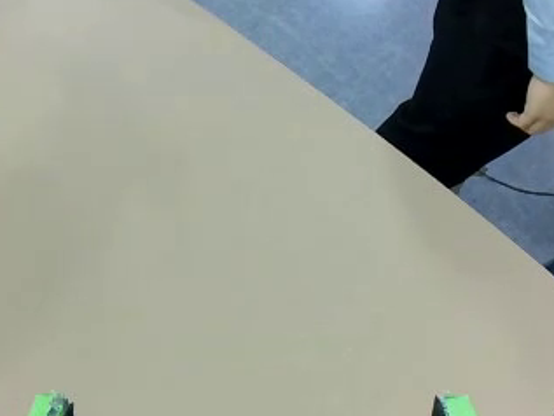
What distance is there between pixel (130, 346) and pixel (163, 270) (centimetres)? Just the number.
8.7
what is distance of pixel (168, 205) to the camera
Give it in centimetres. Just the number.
66.4
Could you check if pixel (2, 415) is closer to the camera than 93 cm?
Yep
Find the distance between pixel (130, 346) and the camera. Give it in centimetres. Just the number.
58.4
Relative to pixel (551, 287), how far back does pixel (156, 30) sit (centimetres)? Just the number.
10.9
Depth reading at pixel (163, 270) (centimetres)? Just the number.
62.8
